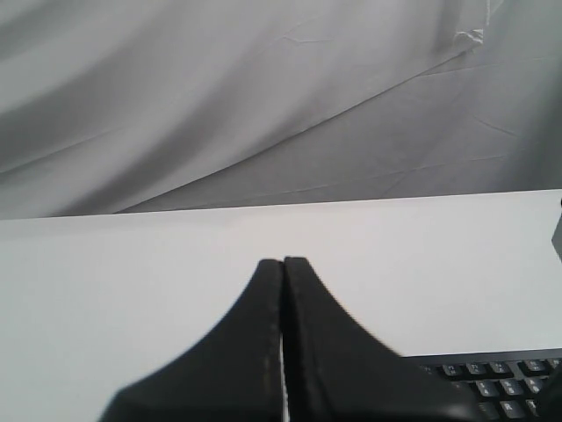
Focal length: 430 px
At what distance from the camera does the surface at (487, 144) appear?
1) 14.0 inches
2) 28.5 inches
2) 28.5 inches

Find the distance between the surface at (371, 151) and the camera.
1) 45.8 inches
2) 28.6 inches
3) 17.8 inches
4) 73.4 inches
2) 28.6 inches

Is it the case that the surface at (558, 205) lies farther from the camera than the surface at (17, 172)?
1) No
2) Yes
1) No

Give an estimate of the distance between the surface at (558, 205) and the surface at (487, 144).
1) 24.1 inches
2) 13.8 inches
2) 13.8 inches

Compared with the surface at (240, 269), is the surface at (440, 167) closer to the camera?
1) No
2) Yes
1) No

